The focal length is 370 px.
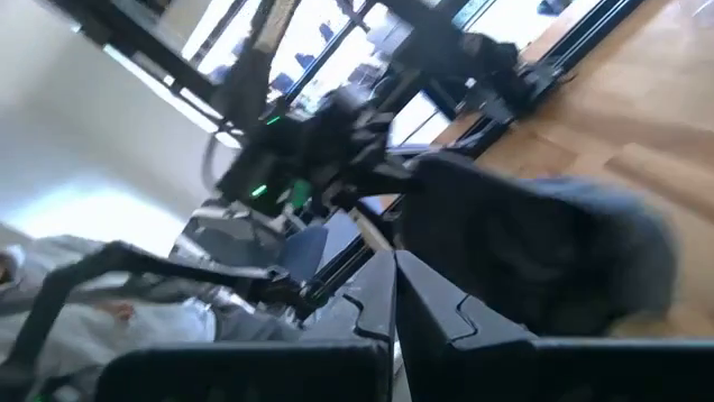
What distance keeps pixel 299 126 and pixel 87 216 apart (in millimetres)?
2937

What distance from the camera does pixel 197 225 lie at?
2.314m

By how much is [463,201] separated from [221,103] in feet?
0.927

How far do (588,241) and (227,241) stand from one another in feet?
7.587

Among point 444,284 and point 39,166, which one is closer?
point 444,284

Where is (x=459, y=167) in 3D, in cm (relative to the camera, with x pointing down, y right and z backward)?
(-3.4, 10.5, -37.1)

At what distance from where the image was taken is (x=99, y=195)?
8.763 ft

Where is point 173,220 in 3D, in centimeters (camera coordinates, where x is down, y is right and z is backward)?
(15.4, -143.3, -285.7)

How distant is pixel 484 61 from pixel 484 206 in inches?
14.17

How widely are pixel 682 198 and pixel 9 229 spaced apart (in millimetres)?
3418

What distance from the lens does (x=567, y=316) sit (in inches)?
13.77

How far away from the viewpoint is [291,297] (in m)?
0.782

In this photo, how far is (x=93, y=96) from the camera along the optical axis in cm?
263.6

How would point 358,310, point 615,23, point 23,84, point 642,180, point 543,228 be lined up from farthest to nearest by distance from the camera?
point 23,84 → point 615,23 → point 642,180 → point 543,228 → point 358,310

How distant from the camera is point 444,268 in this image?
1.340 ft

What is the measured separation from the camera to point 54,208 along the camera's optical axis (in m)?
2.566

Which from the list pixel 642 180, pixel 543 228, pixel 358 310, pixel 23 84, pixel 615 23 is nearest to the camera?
pixel 358 310

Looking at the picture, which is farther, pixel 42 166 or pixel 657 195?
pixel 42 166

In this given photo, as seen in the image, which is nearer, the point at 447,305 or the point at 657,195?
the point at 447,305

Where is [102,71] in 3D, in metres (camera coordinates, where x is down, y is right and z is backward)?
(-0.940, -1.843, -2.646)

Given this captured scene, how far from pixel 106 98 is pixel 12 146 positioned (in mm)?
647

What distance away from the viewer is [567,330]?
13.85 inches

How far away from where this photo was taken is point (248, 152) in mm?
418
